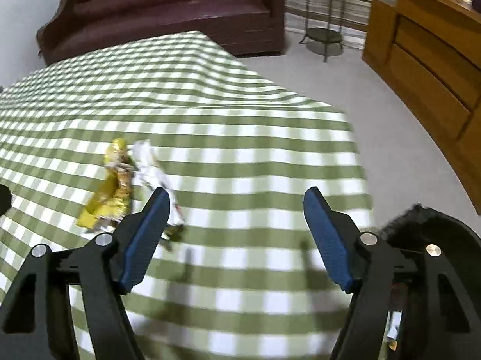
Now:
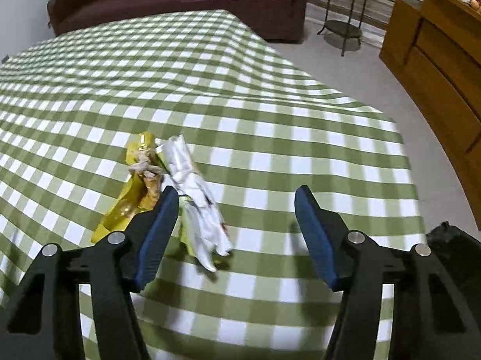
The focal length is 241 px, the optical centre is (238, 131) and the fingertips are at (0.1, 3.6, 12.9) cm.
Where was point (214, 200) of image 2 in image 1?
[168, 185]
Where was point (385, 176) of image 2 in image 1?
[328, 160]
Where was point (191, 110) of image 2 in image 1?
[157, 120]
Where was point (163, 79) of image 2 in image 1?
[139, 98]
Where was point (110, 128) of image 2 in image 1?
[94, 140]
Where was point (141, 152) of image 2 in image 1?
[115, 153]
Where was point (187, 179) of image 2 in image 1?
[149, 171]
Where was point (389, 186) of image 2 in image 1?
[332, 168]
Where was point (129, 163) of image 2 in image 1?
[106, 163]
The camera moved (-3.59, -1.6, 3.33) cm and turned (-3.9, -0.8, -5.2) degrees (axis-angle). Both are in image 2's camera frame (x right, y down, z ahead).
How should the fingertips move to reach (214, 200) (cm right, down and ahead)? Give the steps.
Same point in image 1: (168, 185)
Lens distortion: too large to triangulate
Depth by eye ~ 13.3 cm
Right of the camera = (x - centre x) * depth / focal length = (214 - 238) * 13.3 / 241 = -1.3 cm
Down from the camera = (y - centre y) * depth / focal length = (200 - 131) * 13.3 / 241 = 3.8 cm
Offset = (right, down, depth) - fingertips = (-1.3, 3.8, 13.3) - (0.1, 3.6, 12.9) = (-1.4, 0.2, 0.4) cm
Between the fingers? yes
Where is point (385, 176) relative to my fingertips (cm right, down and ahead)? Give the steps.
Same point in image 1: (328, 160)
Lens distortion: too large to triangulate
Depth by eye ~ 15.3 cm
Right of the camera ~ 11.0 cm
Down from the camera ~ 3.3 cm
Offset = (right, down, depth) - fingertips = (11.0, 3.3, 15.3) - (0.1, 3.6, 12.9) = (10.9, -0.3, 2.4) cm
Between the fingers? no
